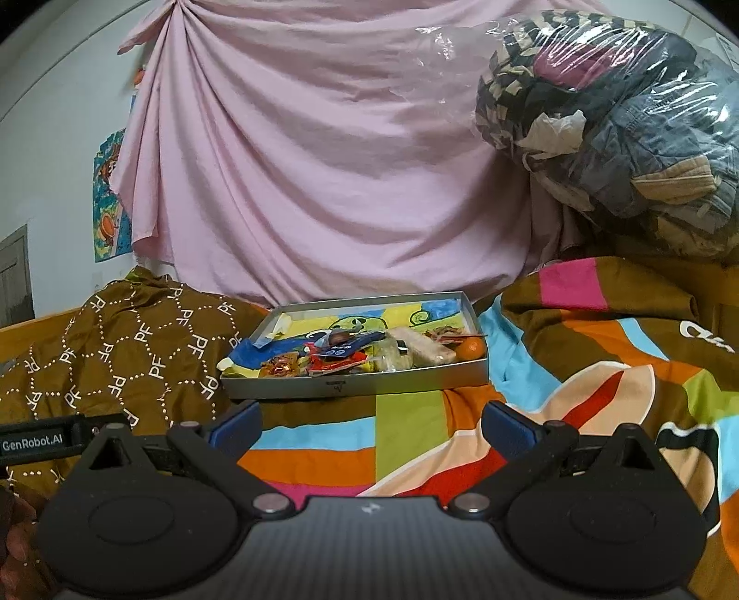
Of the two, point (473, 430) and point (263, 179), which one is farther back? Point (263, 179)
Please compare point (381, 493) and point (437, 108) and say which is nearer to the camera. Point (381, 493)
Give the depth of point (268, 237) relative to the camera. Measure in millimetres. 635 mm
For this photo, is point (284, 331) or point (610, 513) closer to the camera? Point (610, 513)
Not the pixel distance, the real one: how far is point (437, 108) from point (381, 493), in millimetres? 665 mm
